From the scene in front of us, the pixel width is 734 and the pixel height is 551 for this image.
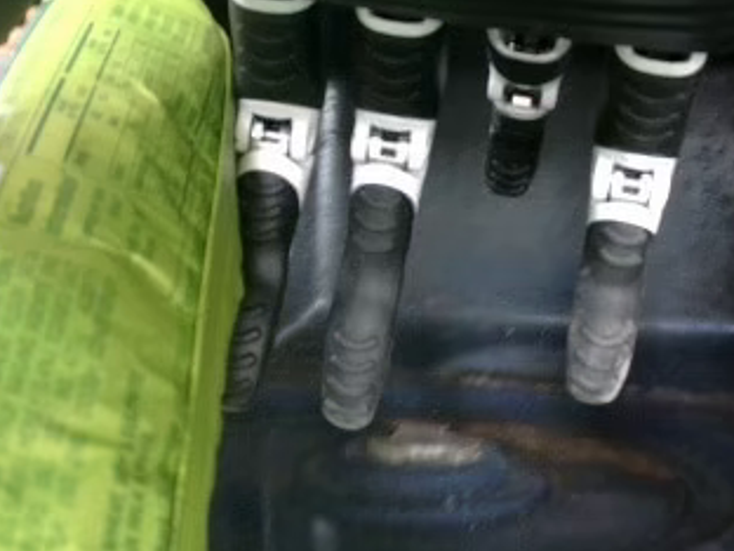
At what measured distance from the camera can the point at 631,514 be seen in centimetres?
24.9

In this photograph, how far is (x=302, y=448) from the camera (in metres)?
0.30

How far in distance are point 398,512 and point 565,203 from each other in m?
0.21

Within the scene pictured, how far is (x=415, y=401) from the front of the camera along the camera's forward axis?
400 millimetres

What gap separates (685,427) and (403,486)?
5.30 inches

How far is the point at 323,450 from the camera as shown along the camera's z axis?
0.29 metres

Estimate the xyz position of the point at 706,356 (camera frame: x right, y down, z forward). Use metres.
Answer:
(0.156, 0.039, 0.385)

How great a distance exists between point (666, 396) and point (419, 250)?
0.488 feet

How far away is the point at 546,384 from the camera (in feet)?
1.32

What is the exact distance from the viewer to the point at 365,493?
26.5 cm

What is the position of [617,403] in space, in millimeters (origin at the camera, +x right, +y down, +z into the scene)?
(110, 58, 377)

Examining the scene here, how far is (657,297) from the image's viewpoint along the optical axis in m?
0.40

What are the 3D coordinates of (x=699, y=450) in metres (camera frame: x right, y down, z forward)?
(0.119, 0.065, 0.300)

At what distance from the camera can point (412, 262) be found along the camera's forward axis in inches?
17.97

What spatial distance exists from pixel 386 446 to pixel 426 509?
0.04 metres

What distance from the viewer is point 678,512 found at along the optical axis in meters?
0.25
